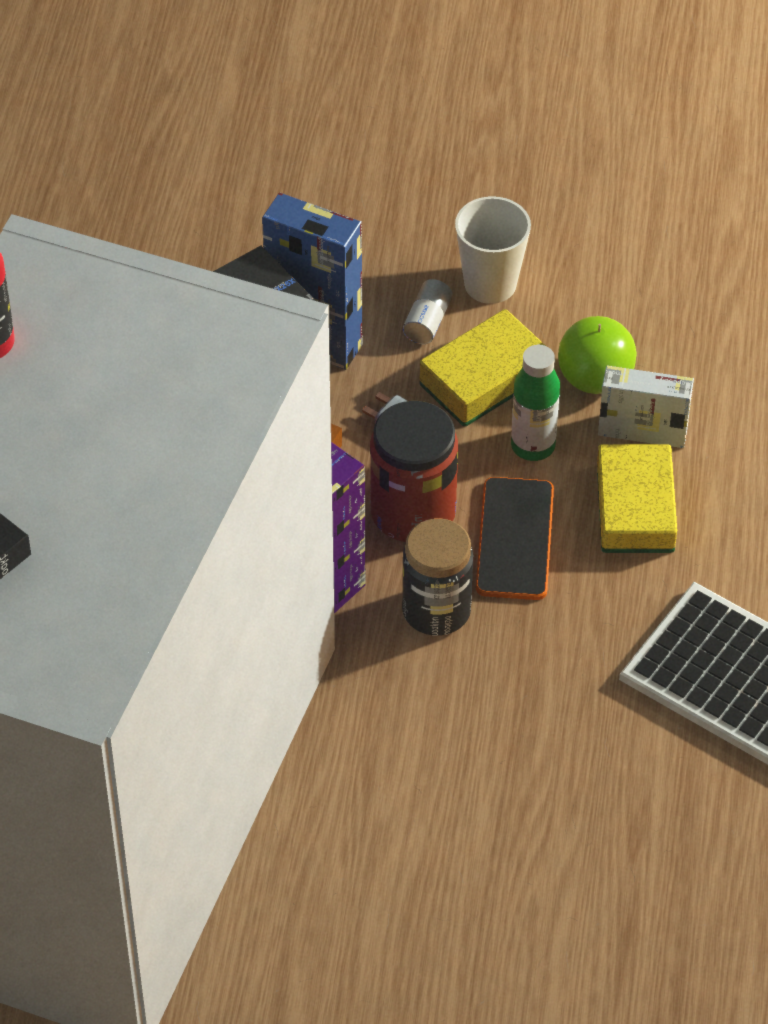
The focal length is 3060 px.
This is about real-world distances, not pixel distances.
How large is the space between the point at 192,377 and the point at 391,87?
955 mm

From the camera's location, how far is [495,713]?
2.835 metres

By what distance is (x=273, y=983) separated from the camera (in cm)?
266.3

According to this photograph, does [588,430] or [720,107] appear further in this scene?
[720,107]

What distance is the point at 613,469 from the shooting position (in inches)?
116.78

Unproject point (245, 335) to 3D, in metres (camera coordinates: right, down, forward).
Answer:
(-0.112, -0.143, 2.484)

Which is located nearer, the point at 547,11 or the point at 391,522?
the point at 391,522

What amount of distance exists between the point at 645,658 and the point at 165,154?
0.817 metres

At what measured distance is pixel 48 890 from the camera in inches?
96.59

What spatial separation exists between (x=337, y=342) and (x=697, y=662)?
0.503 metres

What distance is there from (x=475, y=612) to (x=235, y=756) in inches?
14.49

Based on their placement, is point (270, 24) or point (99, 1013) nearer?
point (99, 1013)

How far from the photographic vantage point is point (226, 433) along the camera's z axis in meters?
2.422

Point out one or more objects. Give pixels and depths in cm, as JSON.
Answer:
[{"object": "battery", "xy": [427, 311], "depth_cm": 309.1}, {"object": "sponge", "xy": [636, 498], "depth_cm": 294.5}]

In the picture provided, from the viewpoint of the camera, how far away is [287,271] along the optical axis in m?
3.008

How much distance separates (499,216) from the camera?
10.239 ft

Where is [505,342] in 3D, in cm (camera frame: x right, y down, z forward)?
(12.1, -16.9, 305.9)

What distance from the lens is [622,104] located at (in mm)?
3314
